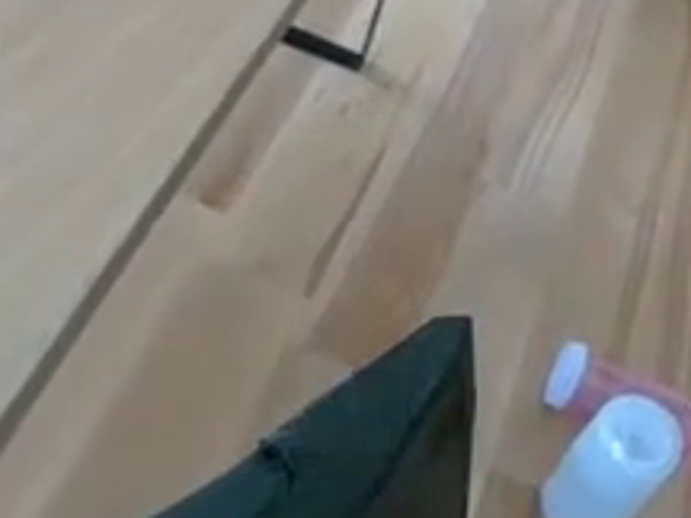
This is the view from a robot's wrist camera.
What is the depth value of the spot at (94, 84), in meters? 0.275
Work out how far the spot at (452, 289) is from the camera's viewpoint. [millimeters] 439
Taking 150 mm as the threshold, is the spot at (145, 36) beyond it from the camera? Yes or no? Yes.
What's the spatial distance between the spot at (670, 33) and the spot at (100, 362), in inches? 14.2
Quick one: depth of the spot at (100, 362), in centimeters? 39.6
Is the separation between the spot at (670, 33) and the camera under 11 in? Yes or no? No.
